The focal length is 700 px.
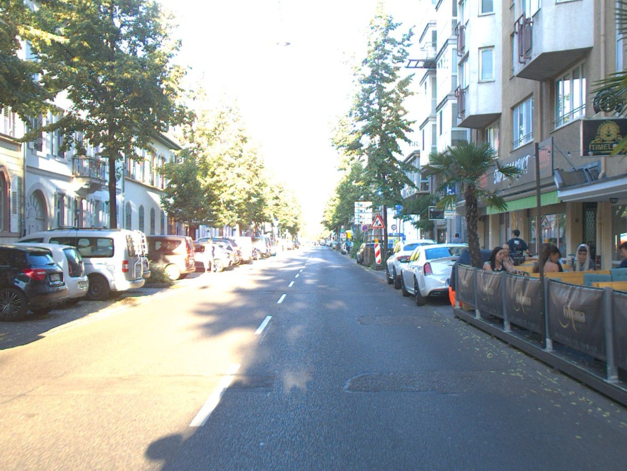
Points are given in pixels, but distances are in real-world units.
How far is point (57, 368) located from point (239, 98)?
44.1 metres

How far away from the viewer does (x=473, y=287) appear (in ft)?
43.7

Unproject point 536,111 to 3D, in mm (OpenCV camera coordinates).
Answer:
(7899, -4196, 24632)

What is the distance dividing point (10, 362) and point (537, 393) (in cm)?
670

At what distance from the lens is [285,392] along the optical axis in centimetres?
727

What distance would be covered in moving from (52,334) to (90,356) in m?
3.07

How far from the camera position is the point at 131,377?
27.2 feet

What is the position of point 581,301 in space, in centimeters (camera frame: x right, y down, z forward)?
(291, 68, 749)

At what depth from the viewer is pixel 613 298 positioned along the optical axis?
6.83m

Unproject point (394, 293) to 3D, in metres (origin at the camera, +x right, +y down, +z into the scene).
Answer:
(2.51, 1.71, 21.56)

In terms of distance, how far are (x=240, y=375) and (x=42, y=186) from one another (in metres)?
25.4

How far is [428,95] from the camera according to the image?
42.7m

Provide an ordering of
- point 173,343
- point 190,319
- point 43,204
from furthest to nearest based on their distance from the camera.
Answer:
point 43,204
point 190,319
point 173,343

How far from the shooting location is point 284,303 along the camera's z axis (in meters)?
17.6

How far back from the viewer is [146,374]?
27.5ft

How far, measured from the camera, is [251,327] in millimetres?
12884

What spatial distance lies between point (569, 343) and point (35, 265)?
10.3 metres

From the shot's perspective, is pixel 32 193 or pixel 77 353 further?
pixel 32 193

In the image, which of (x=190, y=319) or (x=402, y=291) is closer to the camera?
(x=190, y=319)

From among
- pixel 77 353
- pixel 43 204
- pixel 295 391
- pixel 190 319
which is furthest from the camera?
pixel 43 204

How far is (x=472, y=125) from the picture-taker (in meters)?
32.7

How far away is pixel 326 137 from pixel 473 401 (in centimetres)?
3318

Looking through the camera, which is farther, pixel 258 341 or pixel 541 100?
pixel 541 100
